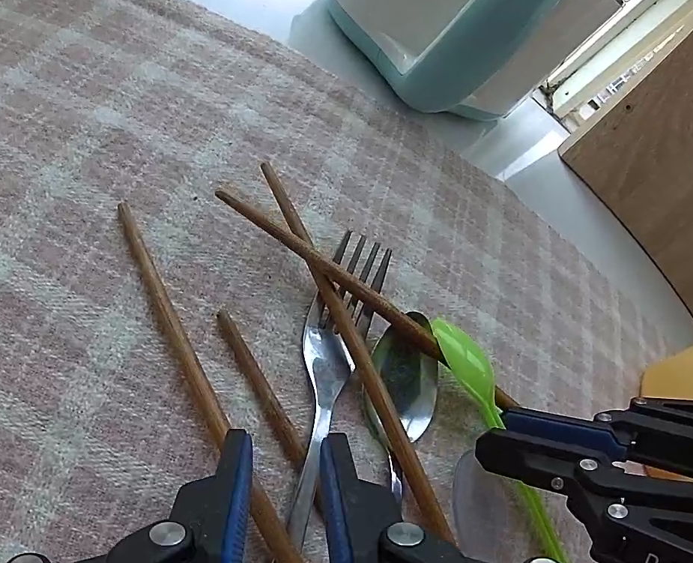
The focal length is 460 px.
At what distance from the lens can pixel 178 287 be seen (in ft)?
0.481

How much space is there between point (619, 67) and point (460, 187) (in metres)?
0.267

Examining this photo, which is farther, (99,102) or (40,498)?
(99,102)

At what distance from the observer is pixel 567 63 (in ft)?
1.333

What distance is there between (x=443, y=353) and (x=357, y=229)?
6.5 centimetres

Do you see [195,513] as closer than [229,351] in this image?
Yes

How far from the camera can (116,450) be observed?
11.5 centimetres

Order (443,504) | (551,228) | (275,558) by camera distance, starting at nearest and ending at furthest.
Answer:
(275,558) < (443,504) < (551,228)

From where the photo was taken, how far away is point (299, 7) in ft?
0.891

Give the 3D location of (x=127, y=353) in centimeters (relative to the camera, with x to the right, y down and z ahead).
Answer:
(-6.7, 2.1, 12.9)

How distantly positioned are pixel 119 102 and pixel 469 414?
199 mm

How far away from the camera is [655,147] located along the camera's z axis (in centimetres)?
34.5

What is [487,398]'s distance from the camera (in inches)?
6.82

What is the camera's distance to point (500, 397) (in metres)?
0.190

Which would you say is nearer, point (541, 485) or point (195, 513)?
point (195, 513)

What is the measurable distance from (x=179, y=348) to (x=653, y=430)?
18.5cm

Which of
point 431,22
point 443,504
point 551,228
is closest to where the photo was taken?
point 443,504

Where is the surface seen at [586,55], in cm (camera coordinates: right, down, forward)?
(25.1, -23.3, 38.7)

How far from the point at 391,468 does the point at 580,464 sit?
7.0 cm

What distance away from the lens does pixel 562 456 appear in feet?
0.490

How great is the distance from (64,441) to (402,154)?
8.16 inches

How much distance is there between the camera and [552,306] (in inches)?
10.22

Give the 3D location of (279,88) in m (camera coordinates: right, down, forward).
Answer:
(-0.031, -0.097, 0.216)
